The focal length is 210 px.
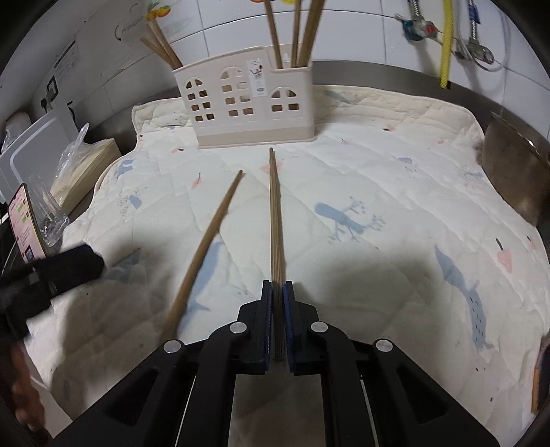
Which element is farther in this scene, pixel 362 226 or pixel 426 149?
pixel 426 149

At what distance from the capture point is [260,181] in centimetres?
21.9

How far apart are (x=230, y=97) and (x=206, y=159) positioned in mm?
95

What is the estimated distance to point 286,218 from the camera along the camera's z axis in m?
0.177

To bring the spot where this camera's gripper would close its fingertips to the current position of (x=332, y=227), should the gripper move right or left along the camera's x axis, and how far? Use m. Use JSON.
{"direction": "right", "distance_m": 0.045}

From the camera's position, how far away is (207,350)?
6.5 centimetres

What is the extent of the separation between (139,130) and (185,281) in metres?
0.445

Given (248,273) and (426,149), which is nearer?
(248,273)

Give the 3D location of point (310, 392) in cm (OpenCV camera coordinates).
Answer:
(1.9, 8.3, 8.7)

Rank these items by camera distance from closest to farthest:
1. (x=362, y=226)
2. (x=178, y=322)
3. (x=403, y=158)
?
(x=178, y=322), (x=362, y=226), (x=403, y=158)

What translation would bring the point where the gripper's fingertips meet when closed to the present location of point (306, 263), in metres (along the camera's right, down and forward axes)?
(0.021, -0.016, 0.015)

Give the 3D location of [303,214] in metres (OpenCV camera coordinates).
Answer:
(0.024, -0.016, 0.177)

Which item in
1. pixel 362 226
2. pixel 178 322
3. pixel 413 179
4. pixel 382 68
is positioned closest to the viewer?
pixel 178 322

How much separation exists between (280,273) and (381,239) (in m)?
0.081

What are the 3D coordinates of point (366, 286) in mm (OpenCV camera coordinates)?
(60, 34, 124)

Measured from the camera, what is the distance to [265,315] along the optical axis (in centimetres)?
9.1

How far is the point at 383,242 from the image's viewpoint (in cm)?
14.4

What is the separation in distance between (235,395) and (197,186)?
8.45 inches

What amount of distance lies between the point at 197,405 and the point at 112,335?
137 millimetres

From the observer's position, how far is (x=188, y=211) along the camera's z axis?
0.673 ft

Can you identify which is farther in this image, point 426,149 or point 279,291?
point 426,149

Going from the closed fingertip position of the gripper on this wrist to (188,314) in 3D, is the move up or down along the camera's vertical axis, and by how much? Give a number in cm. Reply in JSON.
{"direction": "down", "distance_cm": 1.8}

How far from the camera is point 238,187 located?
0.711 ft

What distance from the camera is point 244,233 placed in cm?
17.2

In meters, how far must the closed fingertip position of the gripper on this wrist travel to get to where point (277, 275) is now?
0.013

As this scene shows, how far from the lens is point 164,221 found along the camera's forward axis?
0.660ft

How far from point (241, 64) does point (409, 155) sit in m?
0.246
